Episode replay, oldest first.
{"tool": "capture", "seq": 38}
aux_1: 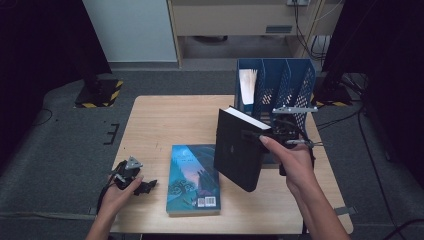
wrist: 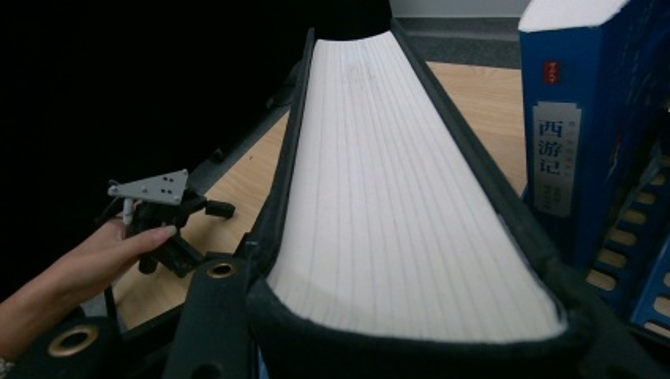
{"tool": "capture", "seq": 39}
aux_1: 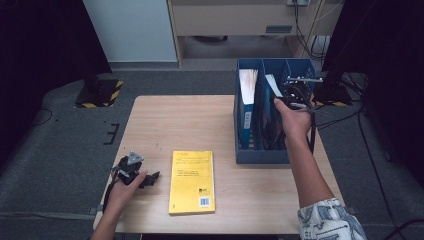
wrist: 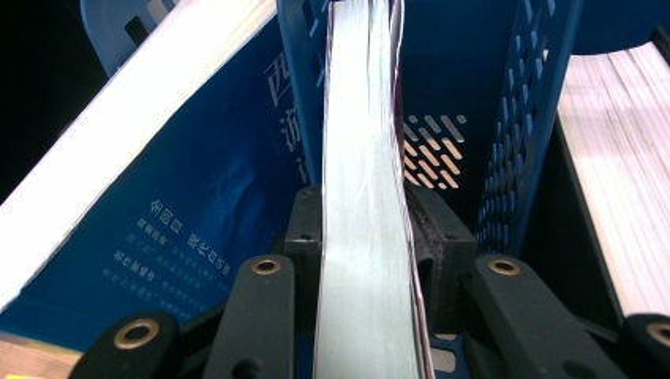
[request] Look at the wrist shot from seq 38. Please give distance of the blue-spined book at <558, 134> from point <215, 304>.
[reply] About 0.166 m
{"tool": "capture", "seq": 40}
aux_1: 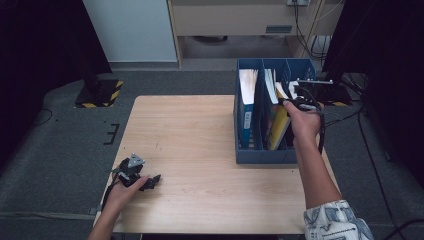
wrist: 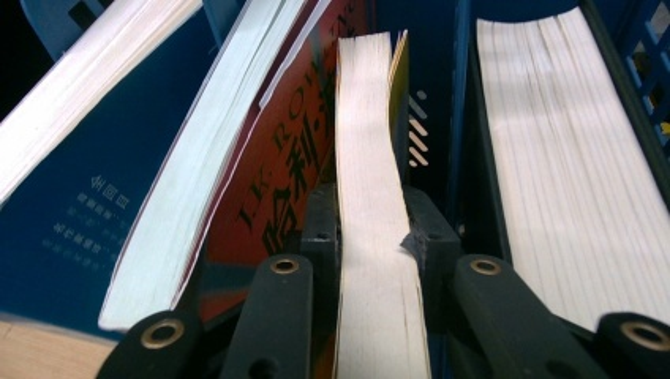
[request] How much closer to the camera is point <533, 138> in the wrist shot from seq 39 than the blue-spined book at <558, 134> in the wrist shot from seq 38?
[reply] 0.041 m
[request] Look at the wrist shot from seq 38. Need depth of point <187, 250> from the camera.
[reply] About 0.417 m
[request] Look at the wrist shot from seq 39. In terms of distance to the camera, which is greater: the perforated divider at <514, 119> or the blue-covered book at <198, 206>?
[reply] The perforated divider
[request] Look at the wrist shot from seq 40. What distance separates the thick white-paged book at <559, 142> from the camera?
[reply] About 0.105 m
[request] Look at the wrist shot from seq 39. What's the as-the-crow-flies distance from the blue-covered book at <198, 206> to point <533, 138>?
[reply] About 0.126 m
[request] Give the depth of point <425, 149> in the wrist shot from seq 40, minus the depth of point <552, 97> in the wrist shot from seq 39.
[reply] 0.180 m
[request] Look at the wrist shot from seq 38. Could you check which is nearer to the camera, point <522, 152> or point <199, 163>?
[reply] Point <522, 152>
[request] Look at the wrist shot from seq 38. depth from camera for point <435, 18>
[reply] About 1.667 m
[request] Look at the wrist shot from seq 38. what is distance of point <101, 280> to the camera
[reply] About 0.390 m
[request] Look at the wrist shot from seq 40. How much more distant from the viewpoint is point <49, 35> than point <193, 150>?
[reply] About 0.056 m
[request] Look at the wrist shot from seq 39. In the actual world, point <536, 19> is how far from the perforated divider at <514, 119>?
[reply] About 0.045 m
